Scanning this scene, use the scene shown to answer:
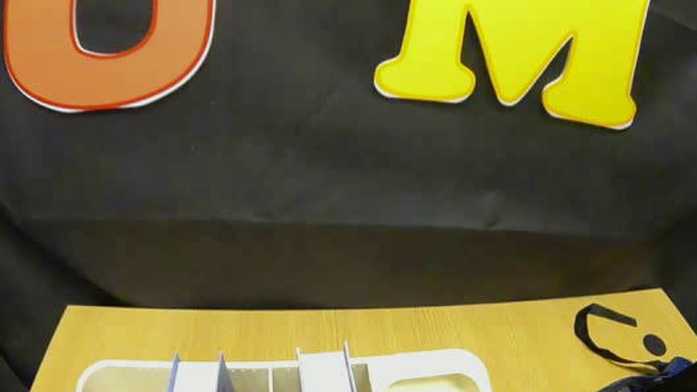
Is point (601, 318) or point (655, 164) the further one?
point (601, 318)

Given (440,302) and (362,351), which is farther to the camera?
(440,302)

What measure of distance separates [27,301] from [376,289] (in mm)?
562

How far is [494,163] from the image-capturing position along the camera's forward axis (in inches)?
19.06

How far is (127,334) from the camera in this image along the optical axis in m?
0.465

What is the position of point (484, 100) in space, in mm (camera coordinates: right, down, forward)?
(150, -124, 442)

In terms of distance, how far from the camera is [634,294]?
2.188 feet

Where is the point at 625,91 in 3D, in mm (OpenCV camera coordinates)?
(343, -163, 429)

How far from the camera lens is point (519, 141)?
47.1cm

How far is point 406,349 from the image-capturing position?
52.1cm

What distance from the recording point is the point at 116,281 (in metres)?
0.510

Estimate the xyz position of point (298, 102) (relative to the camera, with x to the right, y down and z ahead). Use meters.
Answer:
(-0.050, -0.111, 0.422)

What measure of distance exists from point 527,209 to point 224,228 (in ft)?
1.278

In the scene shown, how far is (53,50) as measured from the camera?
1.109 ft

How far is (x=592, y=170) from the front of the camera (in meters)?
0.487

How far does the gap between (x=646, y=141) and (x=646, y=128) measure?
2.1 centimetres

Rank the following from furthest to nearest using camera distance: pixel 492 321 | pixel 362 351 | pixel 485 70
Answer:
pixel 492 321 > pixel 362 351 > pixel 485 70

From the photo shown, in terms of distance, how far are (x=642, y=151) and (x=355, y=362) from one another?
485mm

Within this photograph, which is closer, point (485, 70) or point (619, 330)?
point (485, 70)

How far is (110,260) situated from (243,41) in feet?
1.178

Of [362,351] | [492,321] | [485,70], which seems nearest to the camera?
[485,70]

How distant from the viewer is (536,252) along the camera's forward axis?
56.5cm

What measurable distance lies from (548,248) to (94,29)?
654mm
